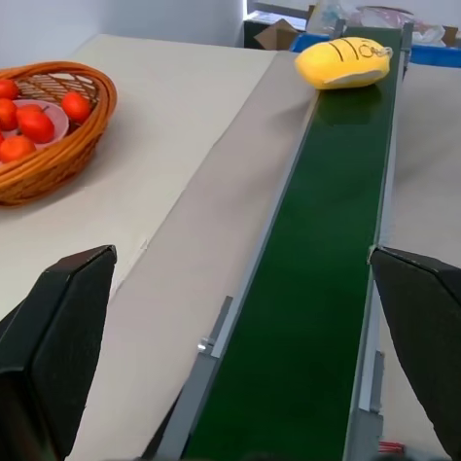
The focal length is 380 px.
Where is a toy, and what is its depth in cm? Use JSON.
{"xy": [346, 62], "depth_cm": 40.9}
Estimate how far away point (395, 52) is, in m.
0.485
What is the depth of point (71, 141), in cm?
38.7
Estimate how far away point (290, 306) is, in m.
0.246
